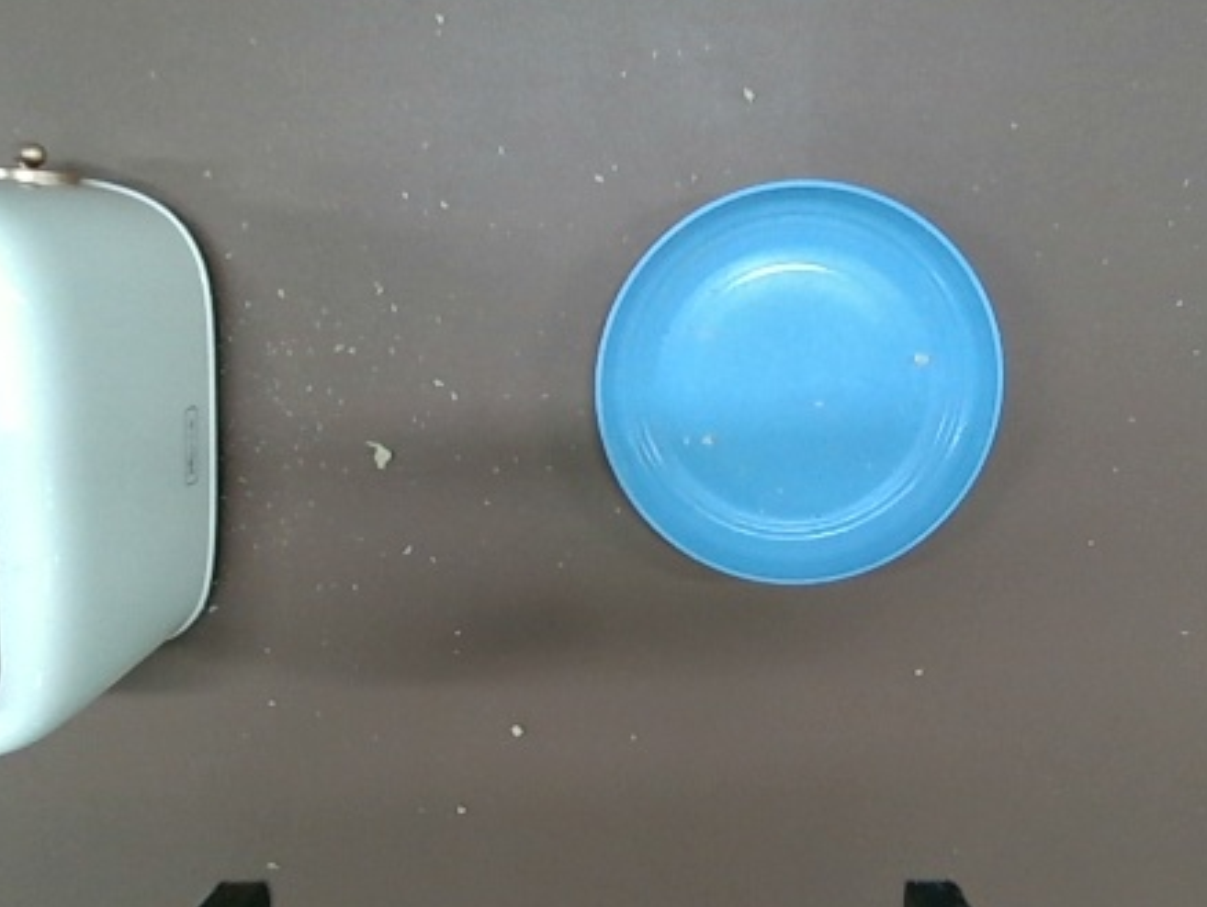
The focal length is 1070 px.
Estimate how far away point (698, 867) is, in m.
0.612
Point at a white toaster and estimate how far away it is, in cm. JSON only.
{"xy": [75, 381], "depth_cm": 39.7}
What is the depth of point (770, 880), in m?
0.615
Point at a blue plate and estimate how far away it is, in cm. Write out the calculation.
Location: (803, 381)
Edges: (596, 381), (1004, 381)
Size in the image = 1004 - 596 = 408 px
True size: about 19.9 cm
Distance from the camera = focal length * true size / size in the image = 1070 * 19.9 / 408 = 52.2 cm
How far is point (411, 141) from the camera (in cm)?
50.9
